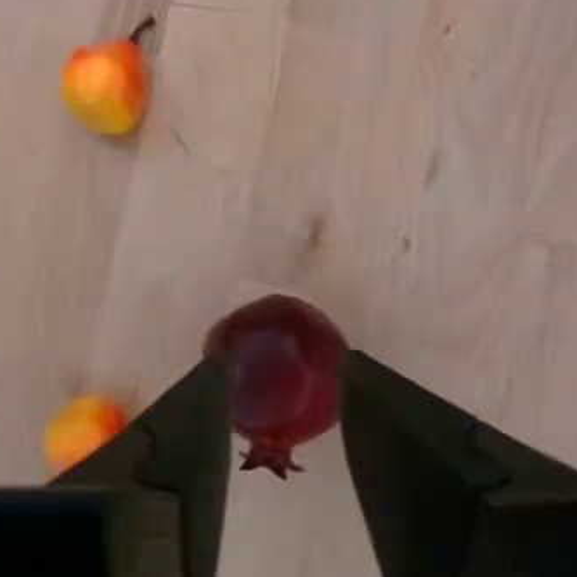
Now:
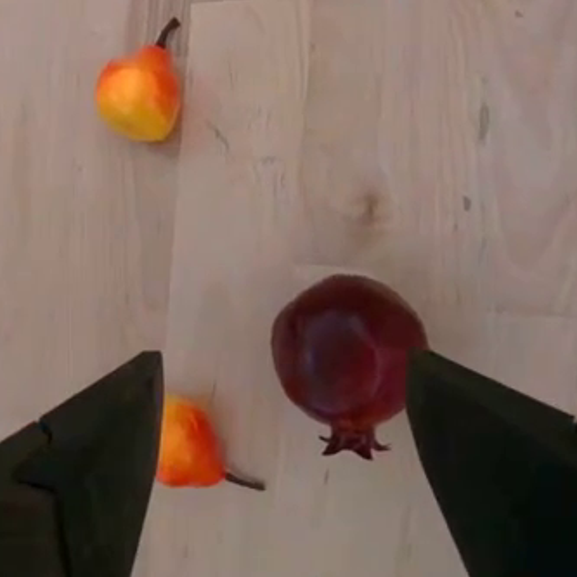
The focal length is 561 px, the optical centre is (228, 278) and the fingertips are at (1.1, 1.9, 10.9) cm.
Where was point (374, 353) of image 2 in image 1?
[303, 376]
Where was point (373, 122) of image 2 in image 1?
[330, 151]
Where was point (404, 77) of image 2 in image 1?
[365, 114]
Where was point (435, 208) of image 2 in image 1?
[377, 244]
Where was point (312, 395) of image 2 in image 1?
[237, 409]
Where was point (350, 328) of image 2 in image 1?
[284, 348]
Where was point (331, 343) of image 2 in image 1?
[264, 361]
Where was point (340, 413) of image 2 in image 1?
[262, 429]
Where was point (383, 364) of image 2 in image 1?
[311, 387]
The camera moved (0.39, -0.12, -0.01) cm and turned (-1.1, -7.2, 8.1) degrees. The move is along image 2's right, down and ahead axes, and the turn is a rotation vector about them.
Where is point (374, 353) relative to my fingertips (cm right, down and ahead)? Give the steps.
Same point in image 1: (303, 376)
Lens distortion: small
With the camera's turn undone = (303, 376) rotated by (1.1, 7.2, -8.1) degrees = (389, 351)
Parallax in x = 389 − 374 = 15 px
Pixels from centre = 389 − 228 = 161 px
Depth = (focal length × move right − pixels from centre × move ahead) ÷ parallax = (561 × 0.39 − 161 × (-0.01)) ÷ 15 = (218.79 − (-1.61)) ÷ 15 = 220.4 ÷ 15 = 14.7 cm
Right of the camera = (x − centre x) × depth ÷ focal length = (374 − 228) × 14.7 ÷ 561 = 3.8 cm
Down from the camera = (y − centre y) × depth ÷ focal length = (353 − 278) × 14.7 ÷ 561 = 2.0 cm
Offset = (right, down, depth) − fingertips = (3.8, 2.0, 14.7) − (1.1, 1.9, 10.9) = (2.7, 0.1, 3.8) cm
Would closing now pinch that exact spot? no
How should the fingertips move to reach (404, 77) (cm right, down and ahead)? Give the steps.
Same point in image 1: (365, 114)
Lens distortion: small, but the shift is too small to rely on once the turn is undone
Estimated depth ≈ 19.2 cm
Right of the camera = (x − centre x) × depth ÷ focal length = (404 − 228) × 19.2 ÷ 561 = 6.0 cm
Down from the camera = (y − centre y) × depth ÷ focal length = (77 − 278) × 19.2 ÷ 561 = -6.9 cm
Offset = (right, down, depth) − fingertips = (6.0, -6.9, 19.2) − (1.1, 1.9, 10.9) = (4.9, -8.8, 8.3) cm
Would closing now pinch that exact spot? no
